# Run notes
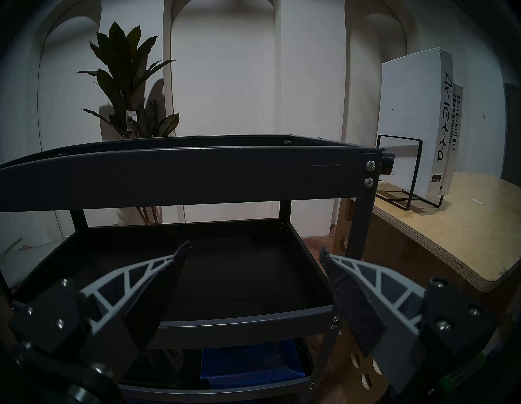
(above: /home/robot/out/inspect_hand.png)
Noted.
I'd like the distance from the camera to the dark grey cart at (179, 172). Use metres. about 0.19m
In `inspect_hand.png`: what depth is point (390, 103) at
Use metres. about 0.38m
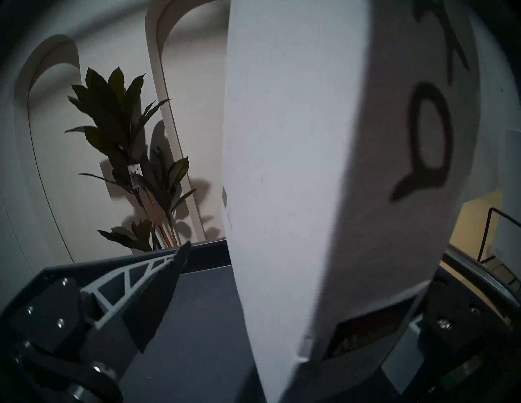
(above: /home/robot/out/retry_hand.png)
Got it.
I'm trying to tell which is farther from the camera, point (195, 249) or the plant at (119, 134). the plant at (119, 134)
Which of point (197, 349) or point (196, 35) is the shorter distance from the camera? point (197, 349)
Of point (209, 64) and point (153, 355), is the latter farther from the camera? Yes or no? no
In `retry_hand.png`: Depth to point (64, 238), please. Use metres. about 1.45m
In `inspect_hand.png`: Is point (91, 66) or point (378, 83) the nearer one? point (91, 66)
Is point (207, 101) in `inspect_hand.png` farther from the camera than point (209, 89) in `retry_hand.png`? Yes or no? yes
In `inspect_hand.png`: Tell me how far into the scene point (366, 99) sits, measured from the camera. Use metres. about 1.59m
